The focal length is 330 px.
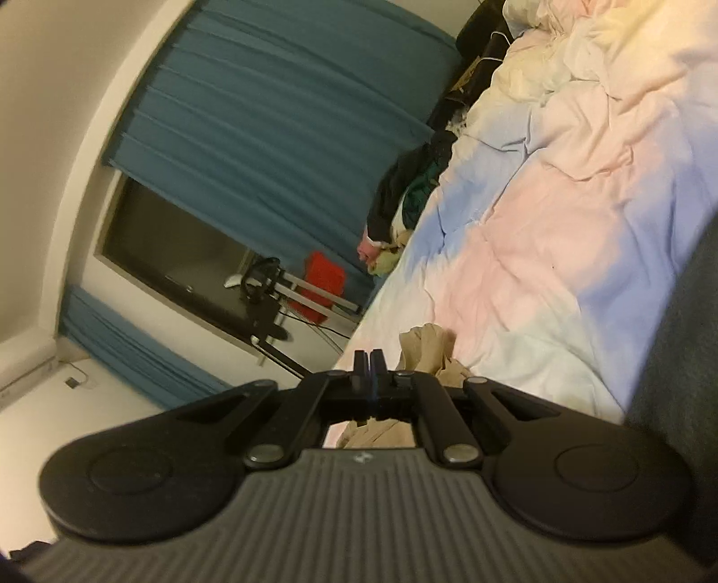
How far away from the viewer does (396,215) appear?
137.7 cm

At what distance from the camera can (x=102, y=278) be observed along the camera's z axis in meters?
1.718

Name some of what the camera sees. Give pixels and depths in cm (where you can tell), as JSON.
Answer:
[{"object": "duvet", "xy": [560, 202], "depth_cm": 32.6}, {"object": "dark window", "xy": [178, 251]}]

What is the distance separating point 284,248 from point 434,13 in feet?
5.046

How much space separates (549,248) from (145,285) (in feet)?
7.154

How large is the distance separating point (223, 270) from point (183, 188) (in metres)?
0.577

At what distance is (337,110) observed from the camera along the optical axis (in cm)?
148.0

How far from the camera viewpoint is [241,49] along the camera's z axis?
4.376ft

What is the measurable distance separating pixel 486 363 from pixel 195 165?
66.25 inches

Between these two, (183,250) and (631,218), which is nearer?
(631,218)

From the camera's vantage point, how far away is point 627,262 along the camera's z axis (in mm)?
203

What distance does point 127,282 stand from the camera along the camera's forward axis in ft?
5.774

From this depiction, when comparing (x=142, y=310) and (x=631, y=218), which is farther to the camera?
(x=142, y=310)

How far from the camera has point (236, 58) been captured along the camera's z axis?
134.7 centimetres

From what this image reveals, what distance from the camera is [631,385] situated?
160 mm

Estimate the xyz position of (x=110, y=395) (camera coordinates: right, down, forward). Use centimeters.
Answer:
(-169.7, 75.8, 164.0)

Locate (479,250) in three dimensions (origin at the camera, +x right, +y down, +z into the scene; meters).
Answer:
(0.172, -0.046, 0.485)

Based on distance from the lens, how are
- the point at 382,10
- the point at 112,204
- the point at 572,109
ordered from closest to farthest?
the point at 572,109, the point at 382,10, the point at 112,204
